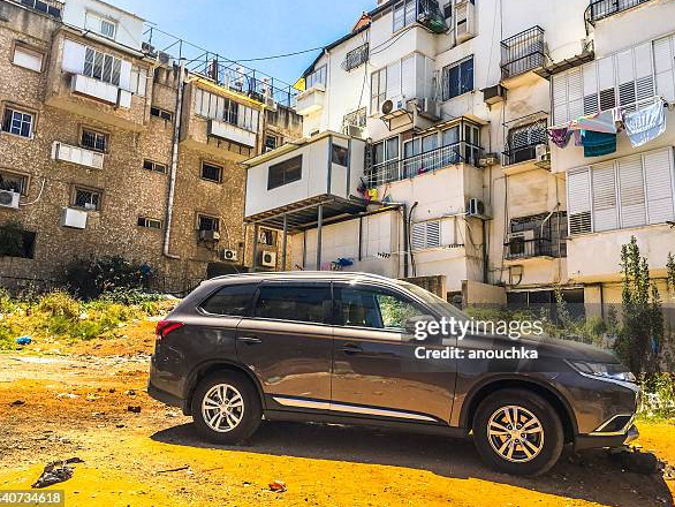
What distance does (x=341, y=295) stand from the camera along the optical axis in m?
5.70

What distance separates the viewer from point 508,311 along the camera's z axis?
1092 centimetres

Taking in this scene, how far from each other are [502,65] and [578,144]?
4767 mm

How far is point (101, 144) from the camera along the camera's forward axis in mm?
25729

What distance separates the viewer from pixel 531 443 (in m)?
4.82

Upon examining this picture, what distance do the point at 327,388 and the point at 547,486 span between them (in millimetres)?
2108

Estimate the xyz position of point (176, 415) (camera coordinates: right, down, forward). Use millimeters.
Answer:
(-2034, 2049, 6980)

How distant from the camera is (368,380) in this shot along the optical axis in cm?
525

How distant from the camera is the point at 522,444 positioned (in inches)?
190

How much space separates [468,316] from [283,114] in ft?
93.6

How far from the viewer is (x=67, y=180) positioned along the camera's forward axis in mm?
24274

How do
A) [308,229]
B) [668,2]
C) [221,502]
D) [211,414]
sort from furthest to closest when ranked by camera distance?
[308,229] > [668,2] > [211,414] > [221,502]

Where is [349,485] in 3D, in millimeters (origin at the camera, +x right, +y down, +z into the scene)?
(98, 1885, 4483)

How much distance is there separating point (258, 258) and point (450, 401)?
2452cm

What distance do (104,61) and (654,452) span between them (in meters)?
25.8

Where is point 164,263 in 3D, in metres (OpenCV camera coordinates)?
(-8.42, 0.47, 26.72)

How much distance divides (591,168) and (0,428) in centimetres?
1469

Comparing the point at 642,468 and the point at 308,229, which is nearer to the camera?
the point at 642,468

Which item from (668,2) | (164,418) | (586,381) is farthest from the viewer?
(668,2)

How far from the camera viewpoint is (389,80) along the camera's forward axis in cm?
2192

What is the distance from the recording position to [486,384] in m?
4.99

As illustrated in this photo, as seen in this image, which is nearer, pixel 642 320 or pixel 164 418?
pixel 164 418
